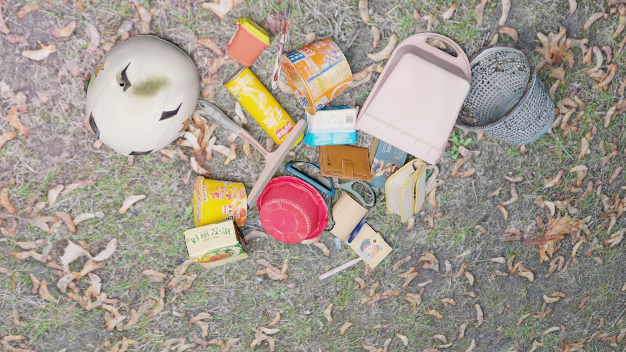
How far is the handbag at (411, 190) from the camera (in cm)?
117.6
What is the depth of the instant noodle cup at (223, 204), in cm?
107.9
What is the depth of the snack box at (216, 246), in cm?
107.1
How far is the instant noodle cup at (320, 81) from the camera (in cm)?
100.0
